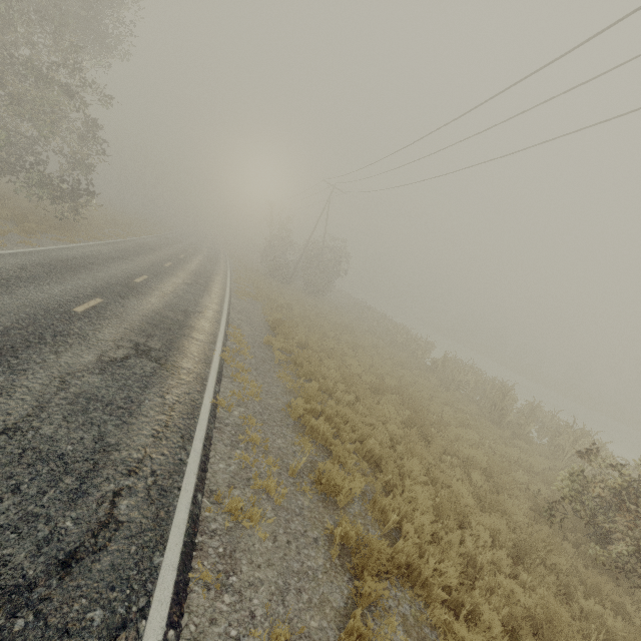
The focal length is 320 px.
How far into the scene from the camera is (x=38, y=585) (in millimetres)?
2814

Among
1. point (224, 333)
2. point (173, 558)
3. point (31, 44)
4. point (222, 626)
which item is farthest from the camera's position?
point (31, 44)

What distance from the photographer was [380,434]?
862cm

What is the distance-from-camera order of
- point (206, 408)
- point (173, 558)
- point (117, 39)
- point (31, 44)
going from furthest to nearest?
1. point (117, 39)
2. point (31, 44)
3. point (206, 408)
4. point (173, 558)

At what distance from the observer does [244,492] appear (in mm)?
5051

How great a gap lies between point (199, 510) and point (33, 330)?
530 centimetres

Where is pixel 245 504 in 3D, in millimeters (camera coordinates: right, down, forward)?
(-1107, 2726, 4754)

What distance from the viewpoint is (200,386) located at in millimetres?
7273

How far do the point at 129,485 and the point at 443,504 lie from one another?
5.47 meters

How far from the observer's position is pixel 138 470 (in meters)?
4.40

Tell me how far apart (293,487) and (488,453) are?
8156 mm

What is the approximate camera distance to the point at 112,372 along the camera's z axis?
6.28 m

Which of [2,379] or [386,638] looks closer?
[386,638]

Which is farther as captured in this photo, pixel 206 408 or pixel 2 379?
pixel 206 408

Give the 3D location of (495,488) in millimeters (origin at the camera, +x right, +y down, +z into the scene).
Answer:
(4686, 4498, 8594)

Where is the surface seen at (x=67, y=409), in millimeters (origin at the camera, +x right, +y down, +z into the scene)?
(-3847, 1348, 4875)

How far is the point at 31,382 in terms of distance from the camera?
510 centimetres

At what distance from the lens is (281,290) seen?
27188 mm

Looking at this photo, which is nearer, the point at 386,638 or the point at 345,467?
the point at 386,638

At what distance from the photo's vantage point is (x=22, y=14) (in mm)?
11906
